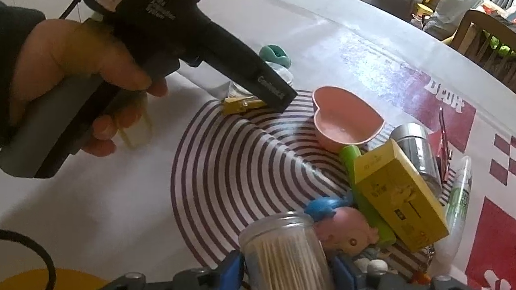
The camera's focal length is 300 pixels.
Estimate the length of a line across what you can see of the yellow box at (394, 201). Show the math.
True span ≈ 3.5 cm
Opposite edges: (379, 213), (423, 180)
Span in the image = √((423 - 379)² + (213 - 180)²) = 55 px
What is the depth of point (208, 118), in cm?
24.1
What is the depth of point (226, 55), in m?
0.148
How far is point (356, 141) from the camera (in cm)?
26.5
